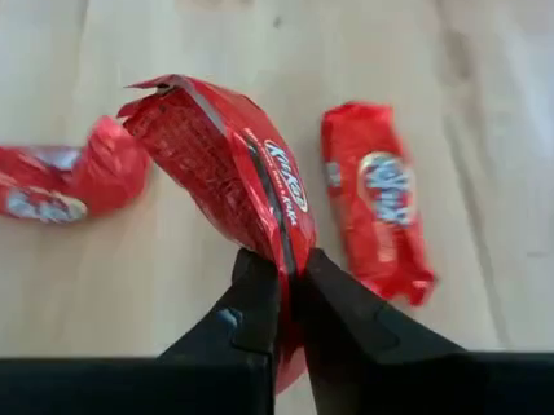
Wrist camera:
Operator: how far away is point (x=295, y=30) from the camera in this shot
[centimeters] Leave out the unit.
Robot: 21.5
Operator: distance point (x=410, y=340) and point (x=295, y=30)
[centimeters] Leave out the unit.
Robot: 18.7
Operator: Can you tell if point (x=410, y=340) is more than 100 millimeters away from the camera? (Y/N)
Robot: N.
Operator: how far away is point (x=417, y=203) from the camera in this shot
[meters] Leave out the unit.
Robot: 0.182
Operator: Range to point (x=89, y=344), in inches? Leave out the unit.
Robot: 5.8
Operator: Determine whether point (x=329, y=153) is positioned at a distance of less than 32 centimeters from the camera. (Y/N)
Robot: Y.
